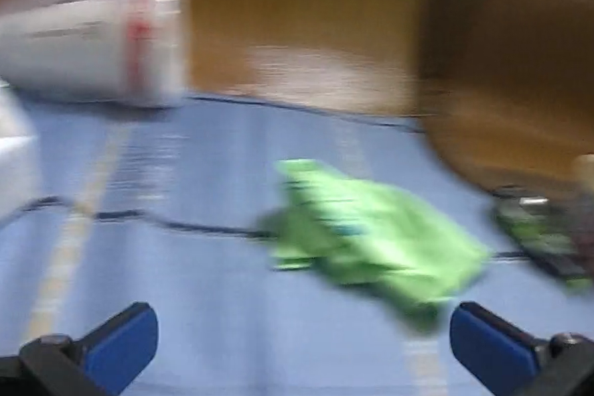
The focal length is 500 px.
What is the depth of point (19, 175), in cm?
20.3
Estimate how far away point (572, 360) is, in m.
0.080
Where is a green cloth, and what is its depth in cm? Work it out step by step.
Position in the image: (367, 232)
Edges: (286, 206), (470, 281)
Span in the image = √((470 − 286)² + (281 − 206)²) = 199 px
True span ≈ 9.7 cm
Distance from the camera = focal length × true span ÷ span in the image = 500 × 9.7 ÷ 199 = 24.4 cm
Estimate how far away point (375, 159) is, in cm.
34.3
